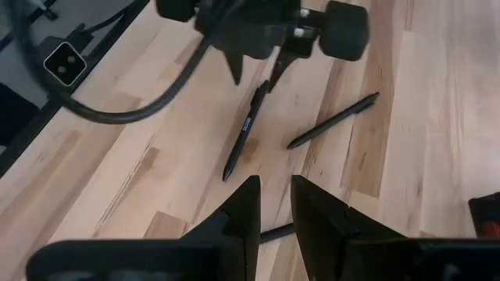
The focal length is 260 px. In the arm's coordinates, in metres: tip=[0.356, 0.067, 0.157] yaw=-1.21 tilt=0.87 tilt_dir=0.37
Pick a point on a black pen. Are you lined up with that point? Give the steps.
Black pen: at (363, 104)
Where the gripper would land if lowered straight down: (268, 240)
Gap right in the image ~ 0.123 m
Gap up in the image ~ 0.158 m
Image right, in the arm's axes = (cos(yaw), sin(yaw)) = (cos(-1.21), sin(-1.21)) = (0.353, -0.936)
Image up, in the arm's axes = (-sin(yaw), cos(yaw)) = (0.936, 0.353)
Move = gap right * image right + gap up * image up = 0.123 * (0.353, -0.936) + 0.158 * (0.936, 0.353) = (0.191, -0.059) m
Goal = tip + move = (0.356, 0.067) + (0.191, -0.059) = (0.547, 0.008) m
Distance to move = sqrt(0.191**2 + (-0.059)**2) = 0.200 m
Lined up (within 0.02 m)? 0.200 >= 0.02, so no
